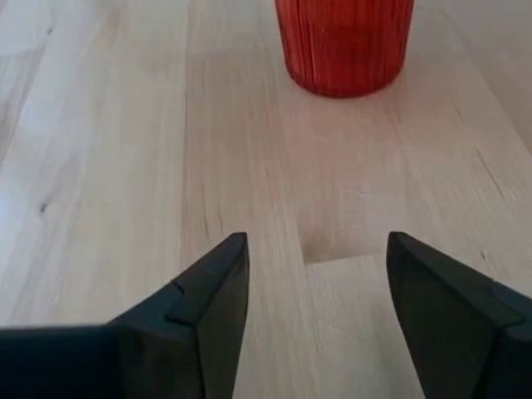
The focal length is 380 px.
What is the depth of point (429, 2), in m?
0.209
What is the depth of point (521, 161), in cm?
14.8
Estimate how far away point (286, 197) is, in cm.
15.5
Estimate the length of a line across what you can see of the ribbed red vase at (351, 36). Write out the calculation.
True size ≈ 5.5 cm
Edge pixels: (281, 36), (406, 36)
Apparent size = 406 - 281 = 125 px
